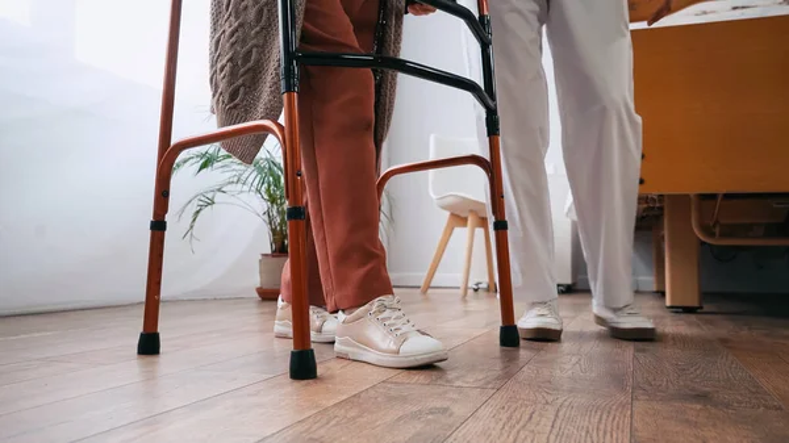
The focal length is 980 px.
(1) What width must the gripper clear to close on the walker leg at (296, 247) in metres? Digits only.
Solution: 0.03
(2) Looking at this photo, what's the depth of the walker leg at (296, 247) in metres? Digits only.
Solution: 1.76
